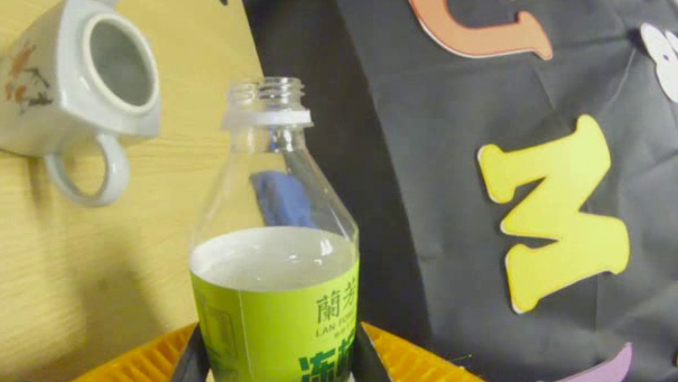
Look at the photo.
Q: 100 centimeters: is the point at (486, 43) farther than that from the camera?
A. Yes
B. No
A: B. No
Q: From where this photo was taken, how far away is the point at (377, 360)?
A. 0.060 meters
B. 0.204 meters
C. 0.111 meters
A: C. 0.111 meters
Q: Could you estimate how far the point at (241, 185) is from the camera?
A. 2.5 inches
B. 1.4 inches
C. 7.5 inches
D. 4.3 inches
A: D. 4.3 inches
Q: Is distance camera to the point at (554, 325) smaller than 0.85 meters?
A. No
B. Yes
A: B. Yes
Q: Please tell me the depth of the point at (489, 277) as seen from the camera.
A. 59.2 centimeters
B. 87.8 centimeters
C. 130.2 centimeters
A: A. 59.2 centimeters
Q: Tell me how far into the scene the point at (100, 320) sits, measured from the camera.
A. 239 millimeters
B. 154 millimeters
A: B. 154 millimeters
